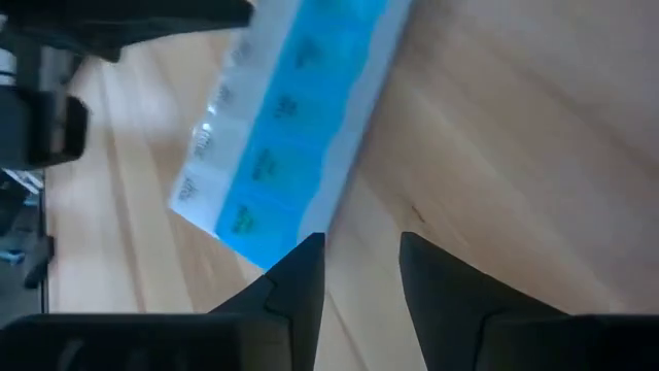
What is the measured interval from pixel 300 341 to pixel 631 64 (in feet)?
0.47

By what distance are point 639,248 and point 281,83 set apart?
0.15m

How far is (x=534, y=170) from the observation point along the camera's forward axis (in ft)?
0.41

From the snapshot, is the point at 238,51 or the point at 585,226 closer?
the point at 585,226

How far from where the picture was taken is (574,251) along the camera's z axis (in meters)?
0.11

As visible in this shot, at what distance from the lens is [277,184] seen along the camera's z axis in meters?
0.15

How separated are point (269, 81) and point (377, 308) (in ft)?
0.37

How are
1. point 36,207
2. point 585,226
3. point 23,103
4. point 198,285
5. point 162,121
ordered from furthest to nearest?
point 36,207
point 162,121
point 198,285
point 23,103
point 585,226

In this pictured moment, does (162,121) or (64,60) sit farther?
(162,121)

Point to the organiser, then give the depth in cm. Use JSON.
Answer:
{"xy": [278, 134], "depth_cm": 15.2}

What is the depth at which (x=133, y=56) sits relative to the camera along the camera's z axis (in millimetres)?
360

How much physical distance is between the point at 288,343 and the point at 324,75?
4.70 inches

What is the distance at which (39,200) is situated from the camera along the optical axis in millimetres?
405

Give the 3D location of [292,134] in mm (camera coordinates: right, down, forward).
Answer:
(-17, -24, 151)

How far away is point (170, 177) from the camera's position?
10.35 inches

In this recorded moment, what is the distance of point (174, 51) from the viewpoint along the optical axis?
31.0 cm

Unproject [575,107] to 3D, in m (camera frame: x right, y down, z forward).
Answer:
(0.092, -0.030, 0.124)

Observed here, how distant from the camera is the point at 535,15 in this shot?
0.14 meters
